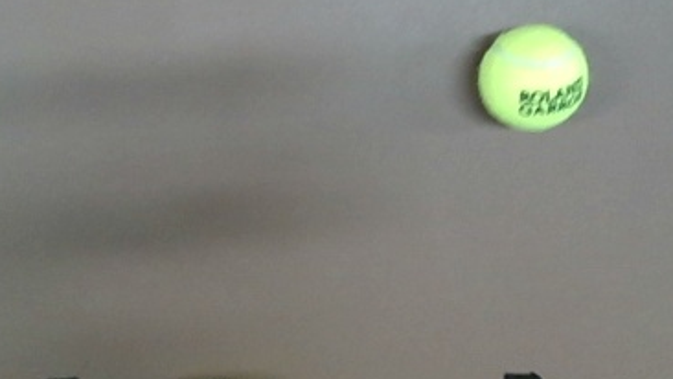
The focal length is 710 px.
the yellow-green tennis ball at pixel column 534, row 70 physical width: 67 mm
the yellow-green tennis ball at pixel column 534, row 70 camera range: 440 mm
